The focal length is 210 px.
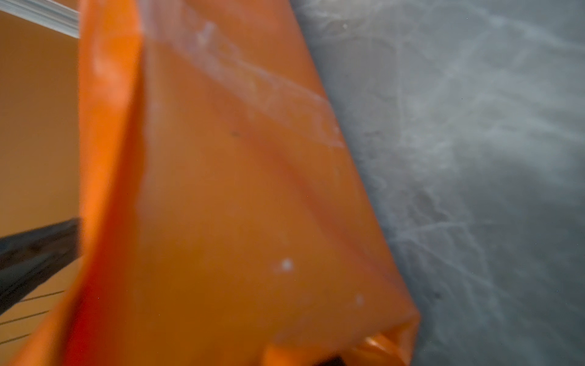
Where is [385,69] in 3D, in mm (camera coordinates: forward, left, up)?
(76, -37, 37)

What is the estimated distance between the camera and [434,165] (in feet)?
0.209

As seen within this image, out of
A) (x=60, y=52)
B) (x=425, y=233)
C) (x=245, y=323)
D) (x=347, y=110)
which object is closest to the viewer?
(x=245, y=323)

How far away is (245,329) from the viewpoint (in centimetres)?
4.4

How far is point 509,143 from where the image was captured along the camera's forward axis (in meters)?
0.053

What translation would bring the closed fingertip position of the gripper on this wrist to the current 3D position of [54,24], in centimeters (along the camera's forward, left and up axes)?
(40.7, 56.9, 40.0)

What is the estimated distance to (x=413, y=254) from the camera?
2.64 inches

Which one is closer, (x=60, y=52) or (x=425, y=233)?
(x=425, y=233)

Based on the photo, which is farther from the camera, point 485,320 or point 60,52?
point 60,52

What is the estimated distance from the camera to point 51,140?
483 mm

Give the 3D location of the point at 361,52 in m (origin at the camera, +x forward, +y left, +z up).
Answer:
(0.083, -0.030, 0.047)

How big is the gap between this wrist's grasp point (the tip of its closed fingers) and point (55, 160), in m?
0.675

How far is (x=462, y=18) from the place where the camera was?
0.061 m

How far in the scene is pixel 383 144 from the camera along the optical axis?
7.5cm

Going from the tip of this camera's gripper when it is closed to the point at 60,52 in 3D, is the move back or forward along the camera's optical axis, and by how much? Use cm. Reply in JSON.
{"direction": "forward", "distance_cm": 41.3}

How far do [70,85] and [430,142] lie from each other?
30.10 inches

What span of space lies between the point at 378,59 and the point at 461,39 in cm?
2.4

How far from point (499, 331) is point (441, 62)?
72 mm

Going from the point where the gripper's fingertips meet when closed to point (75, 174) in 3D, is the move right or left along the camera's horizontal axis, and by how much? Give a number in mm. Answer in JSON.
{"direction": "left", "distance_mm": 517}

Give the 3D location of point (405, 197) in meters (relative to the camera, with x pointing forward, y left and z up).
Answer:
(0.069, -0.040, -0.007)

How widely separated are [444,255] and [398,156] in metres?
0.032

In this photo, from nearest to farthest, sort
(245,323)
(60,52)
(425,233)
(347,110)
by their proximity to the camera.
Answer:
(245,323), (425,233), (347,110), (60,52)

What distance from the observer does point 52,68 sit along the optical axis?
49.5cm

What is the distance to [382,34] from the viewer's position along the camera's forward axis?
77 millimetres

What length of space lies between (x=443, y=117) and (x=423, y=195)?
0.023 meters

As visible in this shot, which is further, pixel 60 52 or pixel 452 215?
pixel 60 52

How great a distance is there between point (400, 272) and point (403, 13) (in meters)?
0.084
